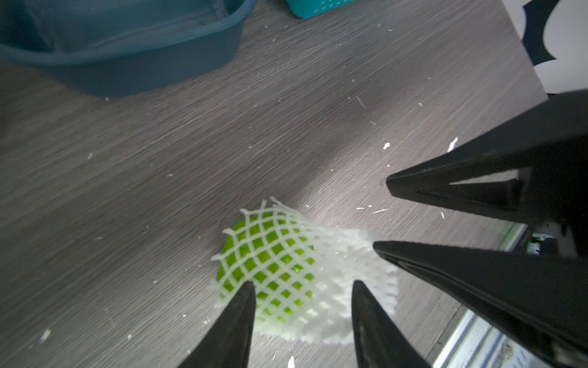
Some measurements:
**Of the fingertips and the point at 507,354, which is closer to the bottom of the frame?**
The point at 507,354.

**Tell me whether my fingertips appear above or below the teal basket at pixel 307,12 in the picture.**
Below.

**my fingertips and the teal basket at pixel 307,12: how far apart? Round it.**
23 centimeters.

